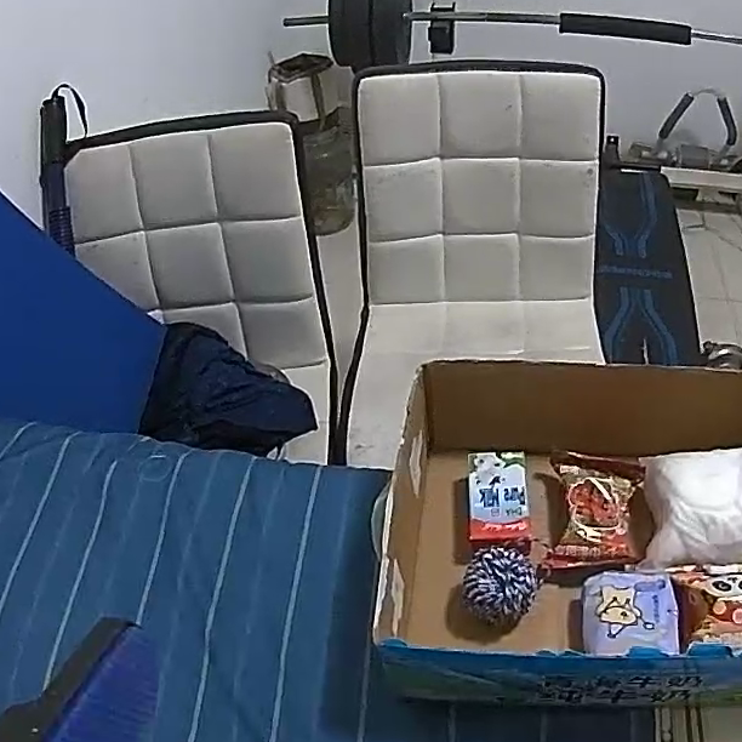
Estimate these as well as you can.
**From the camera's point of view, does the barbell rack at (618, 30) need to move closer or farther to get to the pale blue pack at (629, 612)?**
Closer.

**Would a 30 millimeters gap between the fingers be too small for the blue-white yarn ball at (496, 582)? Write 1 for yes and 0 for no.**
1

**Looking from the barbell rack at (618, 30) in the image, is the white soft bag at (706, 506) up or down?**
Down.

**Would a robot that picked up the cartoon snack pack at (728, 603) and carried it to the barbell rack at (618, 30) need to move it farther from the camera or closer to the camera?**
Farther.

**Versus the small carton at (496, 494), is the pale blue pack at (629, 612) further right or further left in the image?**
Right.

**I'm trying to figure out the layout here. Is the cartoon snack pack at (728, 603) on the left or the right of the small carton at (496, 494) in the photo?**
Right.

